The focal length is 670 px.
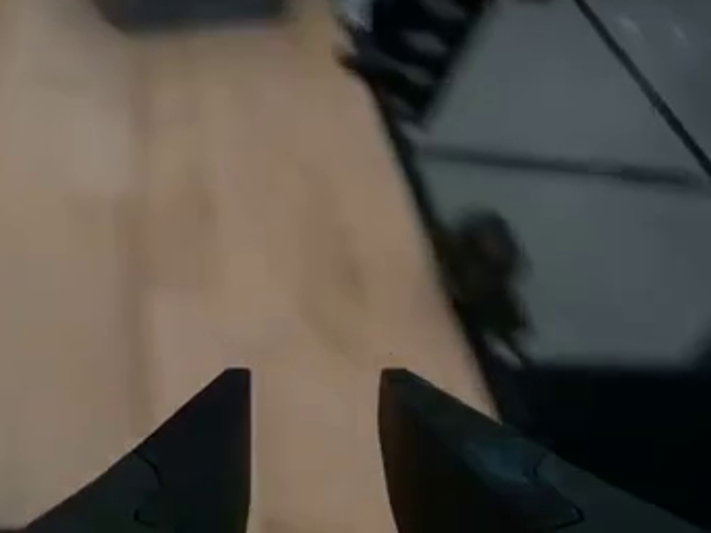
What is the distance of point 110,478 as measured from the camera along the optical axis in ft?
0.212

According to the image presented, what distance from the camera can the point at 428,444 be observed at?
3.32 inches

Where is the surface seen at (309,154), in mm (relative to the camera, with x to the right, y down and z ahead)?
(-39, -91, 551)

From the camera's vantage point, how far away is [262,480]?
13.48 inches

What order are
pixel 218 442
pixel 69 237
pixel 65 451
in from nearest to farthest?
pixel 218 442 < pixel 65 451 < pixel 69 237

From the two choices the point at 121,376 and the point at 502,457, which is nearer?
the point at 502,457

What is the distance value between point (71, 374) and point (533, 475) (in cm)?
31.9

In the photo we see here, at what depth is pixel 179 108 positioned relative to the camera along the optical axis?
530 mm

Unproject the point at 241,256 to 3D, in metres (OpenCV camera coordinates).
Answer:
(-0.077, -0.007, 0.444)

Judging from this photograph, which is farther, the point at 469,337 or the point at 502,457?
the point at 469,337

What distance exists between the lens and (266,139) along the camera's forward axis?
1.783 ft

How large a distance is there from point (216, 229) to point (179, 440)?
1.275ft

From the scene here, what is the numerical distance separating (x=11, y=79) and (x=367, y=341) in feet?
1.091

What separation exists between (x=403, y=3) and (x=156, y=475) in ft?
2.984

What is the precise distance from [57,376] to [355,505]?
0.172m

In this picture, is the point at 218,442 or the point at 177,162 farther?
the point at 177,162

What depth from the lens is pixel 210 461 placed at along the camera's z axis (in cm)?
6.9

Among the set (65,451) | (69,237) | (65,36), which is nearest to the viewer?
(65,451)

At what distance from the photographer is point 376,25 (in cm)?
86.3

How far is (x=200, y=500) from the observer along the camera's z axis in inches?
2.43

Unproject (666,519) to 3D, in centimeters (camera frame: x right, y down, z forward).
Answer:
(2.9, 2.4, 6.7)

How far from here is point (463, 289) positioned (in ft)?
1.643

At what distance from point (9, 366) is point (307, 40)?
46.7 cm
